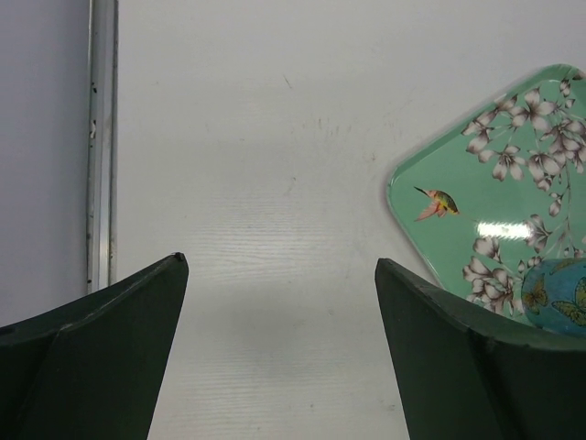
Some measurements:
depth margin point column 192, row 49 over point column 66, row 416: 13.3 inches
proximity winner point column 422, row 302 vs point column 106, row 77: point column 422, row 302
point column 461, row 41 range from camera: 17.6 inches
